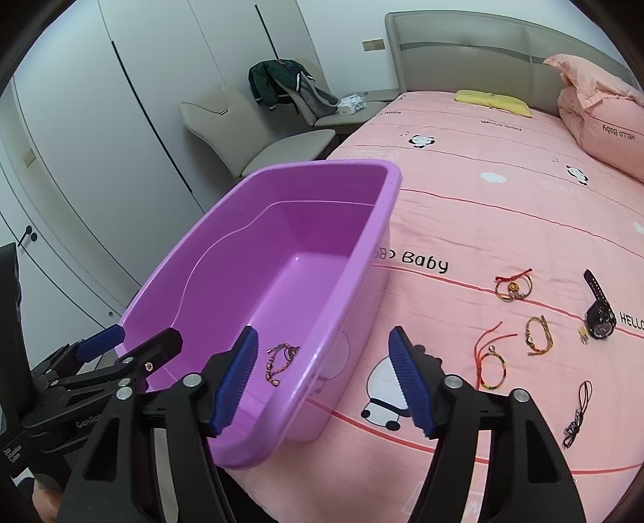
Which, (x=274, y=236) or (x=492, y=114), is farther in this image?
(x=492, y=114)

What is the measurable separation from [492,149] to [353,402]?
84.5cm

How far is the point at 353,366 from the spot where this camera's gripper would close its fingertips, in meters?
0.19

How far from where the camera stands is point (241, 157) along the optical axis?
1052 mm

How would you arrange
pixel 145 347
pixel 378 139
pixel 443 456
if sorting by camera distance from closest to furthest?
pixel 443 456
pixel 145 347
pixel 378 139

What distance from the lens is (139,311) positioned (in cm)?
24.4

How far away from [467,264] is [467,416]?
37.3cm

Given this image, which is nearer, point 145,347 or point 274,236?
point 145,347

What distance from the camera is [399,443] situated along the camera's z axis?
0.770 ft

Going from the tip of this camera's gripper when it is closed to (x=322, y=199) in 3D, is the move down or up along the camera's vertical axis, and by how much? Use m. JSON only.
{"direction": "up", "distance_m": 0.154}

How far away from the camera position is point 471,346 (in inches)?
11.14

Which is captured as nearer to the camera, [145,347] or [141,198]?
[145,347]

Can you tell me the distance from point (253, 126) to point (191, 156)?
14.09 inches

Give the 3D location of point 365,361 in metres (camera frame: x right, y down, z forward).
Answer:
(0.057, 0.118, 0.319)

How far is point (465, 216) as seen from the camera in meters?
0.44

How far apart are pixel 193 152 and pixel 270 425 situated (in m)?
1.30

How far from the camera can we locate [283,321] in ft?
1.31

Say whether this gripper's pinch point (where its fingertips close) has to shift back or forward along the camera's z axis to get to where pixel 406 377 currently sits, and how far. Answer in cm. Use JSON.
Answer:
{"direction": "back", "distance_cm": 3.5}

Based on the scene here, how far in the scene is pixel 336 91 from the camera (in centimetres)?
170.7

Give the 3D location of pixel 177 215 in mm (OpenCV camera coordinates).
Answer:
(-733, -295, 1064)

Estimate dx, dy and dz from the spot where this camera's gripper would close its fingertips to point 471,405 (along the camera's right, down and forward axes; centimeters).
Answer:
(4.9, 0.8, -6.5)

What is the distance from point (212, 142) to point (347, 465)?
117.9 cm

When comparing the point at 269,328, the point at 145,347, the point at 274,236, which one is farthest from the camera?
the point at 274,236

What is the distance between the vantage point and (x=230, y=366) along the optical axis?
8.9 cm

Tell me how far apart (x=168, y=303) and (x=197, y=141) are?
110.5 centimetres

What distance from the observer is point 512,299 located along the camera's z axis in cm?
30.3

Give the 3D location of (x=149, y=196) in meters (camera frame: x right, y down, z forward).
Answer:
(-0.812, -0.367, 0.906)
